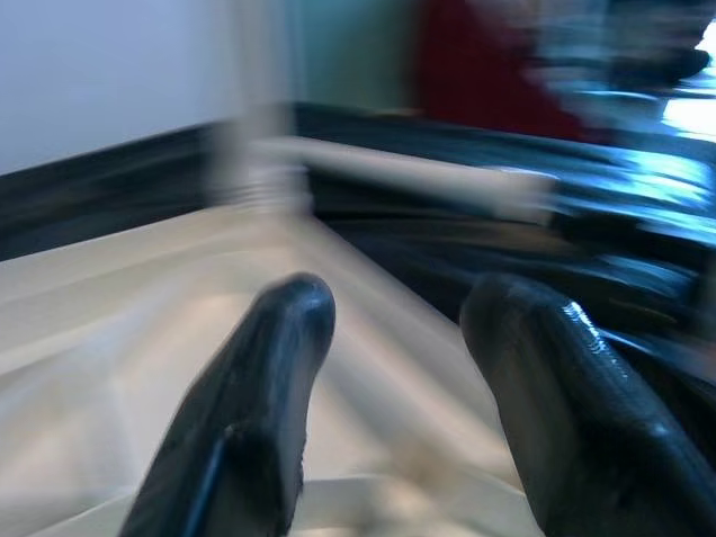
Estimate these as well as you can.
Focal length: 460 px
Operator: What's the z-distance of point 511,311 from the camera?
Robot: 79 millimetres.
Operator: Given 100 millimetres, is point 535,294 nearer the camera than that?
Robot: Yes.
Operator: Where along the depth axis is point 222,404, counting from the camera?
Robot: 60 millimetres.
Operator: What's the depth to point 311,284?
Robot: 93 millimetres.
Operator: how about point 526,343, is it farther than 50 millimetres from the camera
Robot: Yes.
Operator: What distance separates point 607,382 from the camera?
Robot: 60 millimetres.
